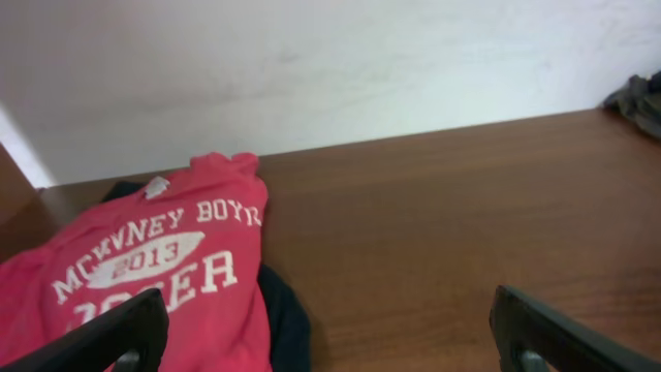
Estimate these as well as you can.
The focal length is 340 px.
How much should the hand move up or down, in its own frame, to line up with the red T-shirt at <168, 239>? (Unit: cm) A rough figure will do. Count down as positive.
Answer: 18
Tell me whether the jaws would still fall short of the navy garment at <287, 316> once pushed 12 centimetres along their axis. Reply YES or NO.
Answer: YES.
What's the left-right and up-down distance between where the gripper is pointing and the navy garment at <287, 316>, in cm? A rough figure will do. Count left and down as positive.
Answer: 4, 18
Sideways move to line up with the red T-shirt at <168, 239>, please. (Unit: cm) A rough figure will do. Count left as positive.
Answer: 21
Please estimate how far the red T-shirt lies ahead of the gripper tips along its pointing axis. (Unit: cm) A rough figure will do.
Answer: 28
